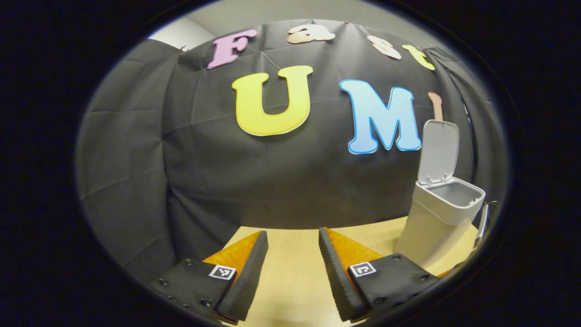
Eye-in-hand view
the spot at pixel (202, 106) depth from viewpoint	536 millimetres
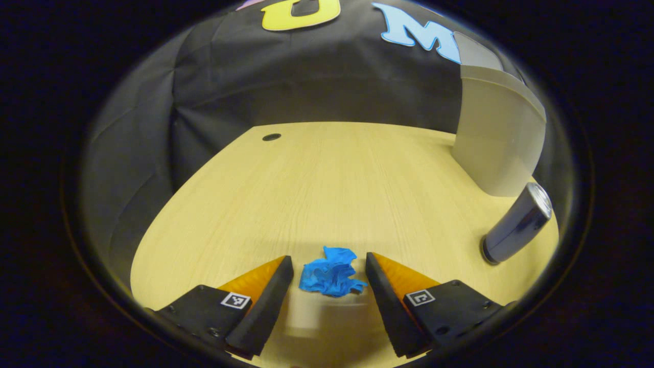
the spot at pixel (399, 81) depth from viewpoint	396 millimetres
